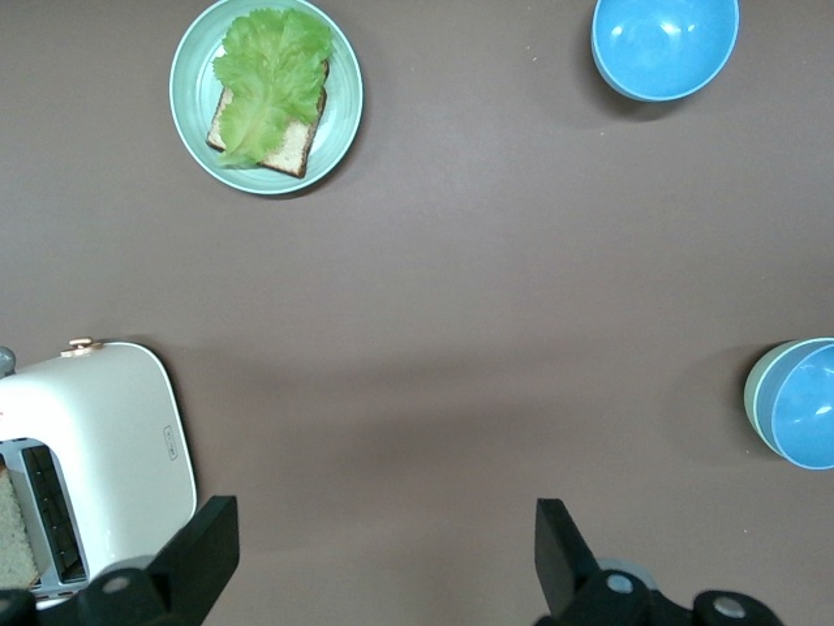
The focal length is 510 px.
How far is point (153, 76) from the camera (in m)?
0.537
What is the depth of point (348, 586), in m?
0.613
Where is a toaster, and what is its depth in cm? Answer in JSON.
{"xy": [94, 450], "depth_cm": 43.4}
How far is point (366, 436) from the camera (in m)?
0.584
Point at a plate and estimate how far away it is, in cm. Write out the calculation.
Location: (196, 90)
Endpoints: (170, 97), (362, 97)
Apparent size = 362 - 170 = 192 px
Physical size ≈ 20.0 cm
Depth = focal length · physical size / apparent size = 510 · 20.0 / 192 = 53.1 cm
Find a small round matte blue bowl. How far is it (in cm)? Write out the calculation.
Location: (789, 390)
Endpoints: (789, 343), (789, 459)
Apparent size = 459 - 343 = 116 px
Physical size ≈ 12.0 cm
Depth = focal length · physical size / apparent size = 510 · 12.0 / 116 = 52.8 cm
